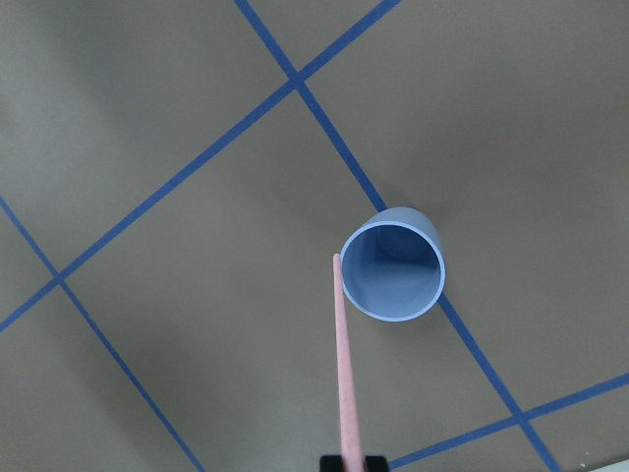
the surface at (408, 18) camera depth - 38 cm
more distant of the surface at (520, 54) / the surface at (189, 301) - the surface at (189, 301)
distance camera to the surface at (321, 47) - 41 cm
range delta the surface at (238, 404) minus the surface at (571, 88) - 19 cm
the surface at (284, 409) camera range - 54 cm
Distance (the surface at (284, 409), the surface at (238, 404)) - 6 cm
